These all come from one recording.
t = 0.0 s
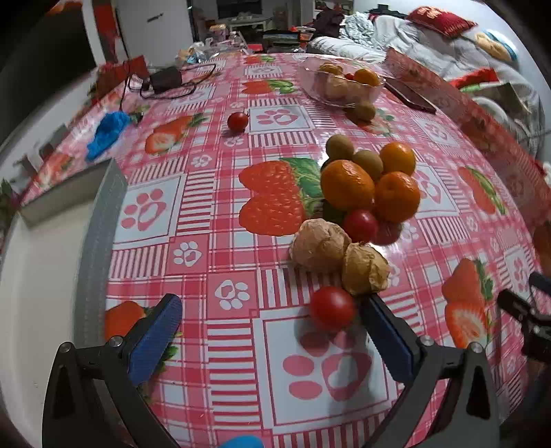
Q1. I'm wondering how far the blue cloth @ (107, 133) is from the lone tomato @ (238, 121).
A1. 23.0 cm

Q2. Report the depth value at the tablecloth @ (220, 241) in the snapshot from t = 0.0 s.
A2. 13.4 cm

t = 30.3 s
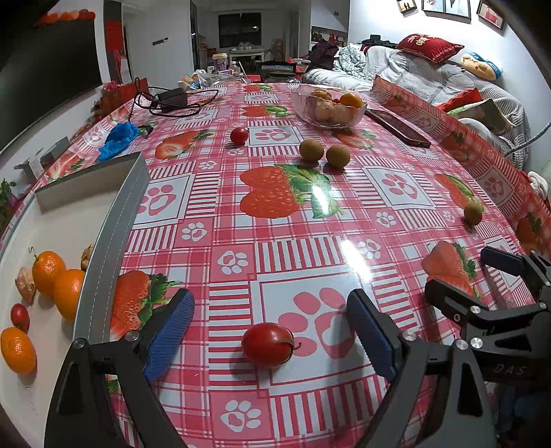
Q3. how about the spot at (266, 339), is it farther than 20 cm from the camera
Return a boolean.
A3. false

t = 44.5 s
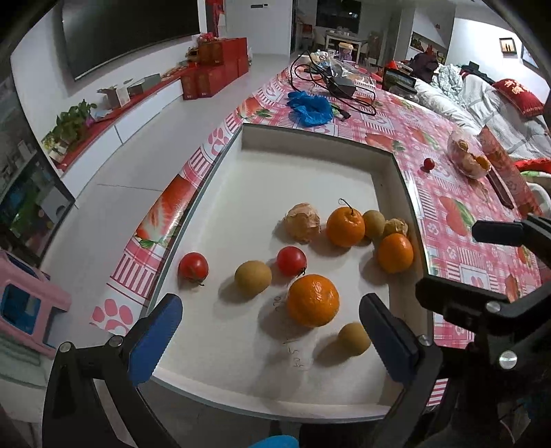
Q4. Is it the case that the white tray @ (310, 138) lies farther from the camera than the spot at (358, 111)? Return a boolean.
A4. false

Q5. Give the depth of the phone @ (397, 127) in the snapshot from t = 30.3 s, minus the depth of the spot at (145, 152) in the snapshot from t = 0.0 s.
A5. 11.5 cm

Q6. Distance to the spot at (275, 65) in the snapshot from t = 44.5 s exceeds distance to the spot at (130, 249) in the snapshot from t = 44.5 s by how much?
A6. 244.3 cm

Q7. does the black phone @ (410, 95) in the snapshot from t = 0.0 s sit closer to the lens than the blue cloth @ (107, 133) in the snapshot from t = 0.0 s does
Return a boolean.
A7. false

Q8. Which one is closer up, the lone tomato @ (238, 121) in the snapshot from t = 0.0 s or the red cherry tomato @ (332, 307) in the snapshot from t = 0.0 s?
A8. the red cherry tomato

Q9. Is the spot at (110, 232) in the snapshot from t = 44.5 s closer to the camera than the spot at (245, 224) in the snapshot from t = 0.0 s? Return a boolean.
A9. false

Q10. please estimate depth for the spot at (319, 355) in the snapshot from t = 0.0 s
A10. 9.6 cm

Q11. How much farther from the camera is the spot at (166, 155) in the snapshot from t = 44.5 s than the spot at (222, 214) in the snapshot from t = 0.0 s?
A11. 101.0 cm

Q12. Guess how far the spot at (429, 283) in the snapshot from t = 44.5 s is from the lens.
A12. 7.9 cm

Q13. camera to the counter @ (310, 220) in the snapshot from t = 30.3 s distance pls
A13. 15.8 cm

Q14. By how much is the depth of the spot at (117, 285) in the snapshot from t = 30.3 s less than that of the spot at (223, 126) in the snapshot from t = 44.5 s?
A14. 14.2 cm

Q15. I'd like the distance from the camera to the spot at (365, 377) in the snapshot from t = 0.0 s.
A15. 8.6 cm

